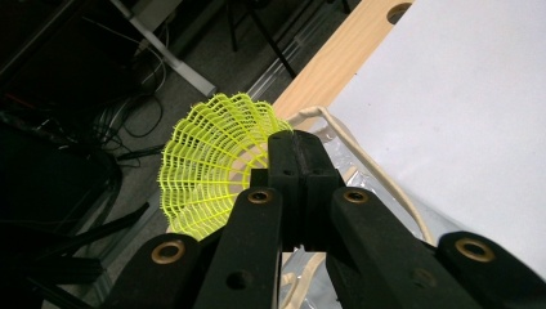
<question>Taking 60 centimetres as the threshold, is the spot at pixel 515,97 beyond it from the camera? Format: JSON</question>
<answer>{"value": false}</answer>
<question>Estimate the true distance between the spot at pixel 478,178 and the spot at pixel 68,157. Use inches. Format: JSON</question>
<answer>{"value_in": 59.6}</answer>
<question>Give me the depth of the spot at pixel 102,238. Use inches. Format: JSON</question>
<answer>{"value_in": 54.0}</answer>
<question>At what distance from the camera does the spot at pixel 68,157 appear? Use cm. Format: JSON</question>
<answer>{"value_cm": 127.4}</answer>
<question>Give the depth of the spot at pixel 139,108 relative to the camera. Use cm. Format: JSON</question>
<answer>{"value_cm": 162.2}</answer>
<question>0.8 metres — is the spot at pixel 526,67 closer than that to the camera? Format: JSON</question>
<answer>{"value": true}</answer>
